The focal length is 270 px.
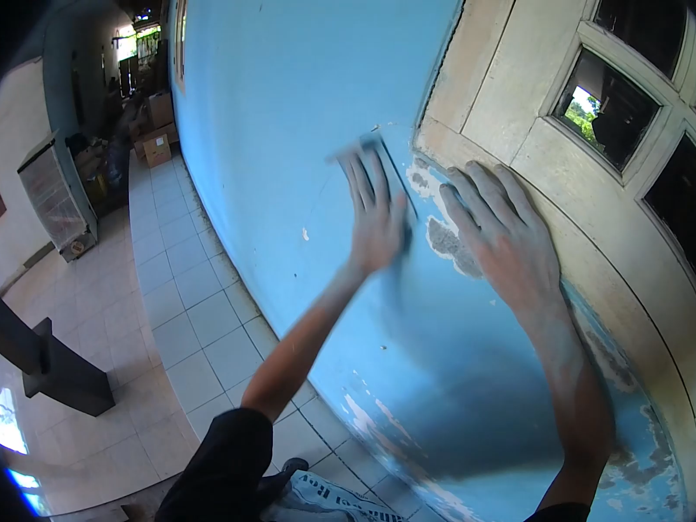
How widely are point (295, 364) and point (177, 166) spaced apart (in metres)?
3.091

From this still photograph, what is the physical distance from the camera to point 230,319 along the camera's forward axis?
5.095 ft

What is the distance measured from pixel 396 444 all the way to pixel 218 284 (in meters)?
1.487

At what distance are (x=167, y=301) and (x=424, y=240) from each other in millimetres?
1848

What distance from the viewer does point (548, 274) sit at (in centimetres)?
19.0

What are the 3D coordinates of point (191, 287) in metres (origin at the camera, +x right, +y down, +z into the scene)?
(-1.093, 0.174, 1.635)

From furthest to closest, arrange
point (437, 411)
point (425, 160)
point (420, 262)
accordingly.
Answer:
point (437, 411)
point (420, 262)
point (425, 160)

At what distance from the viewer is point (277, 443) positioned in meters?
1.123

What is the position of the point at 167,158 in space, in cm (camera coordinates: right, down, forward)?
(-214.0, -119.9, 244.3)

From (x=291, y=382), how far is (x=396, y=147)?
1.084 feet

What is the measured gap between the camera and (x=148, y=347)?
169.3cm

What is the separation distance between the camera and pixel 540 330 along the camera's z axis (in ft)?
0.635

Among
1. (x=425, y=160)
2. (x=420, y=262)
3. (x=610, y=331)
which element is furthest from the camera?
(x=420, y=262)

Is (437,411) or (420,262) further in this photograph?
(437,411)

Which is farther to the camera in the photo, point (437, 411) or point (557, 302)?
point (437, 411)

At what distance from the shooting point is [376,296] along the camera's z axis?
48.2cm

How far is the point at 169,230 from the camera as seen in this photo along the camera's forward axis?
1985mm

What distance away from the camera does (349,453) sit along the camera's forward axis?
1.160m

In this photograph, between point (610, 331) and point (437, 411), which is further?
point (437, 411)

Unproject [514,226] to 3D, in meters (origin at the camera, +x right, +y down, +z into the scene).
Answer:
(0.140, -0.030, 0.194)

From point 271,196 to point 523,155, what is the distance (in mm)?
621

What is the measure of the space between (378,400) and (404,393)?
187 mm

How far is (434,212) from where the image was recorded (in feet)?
0.997
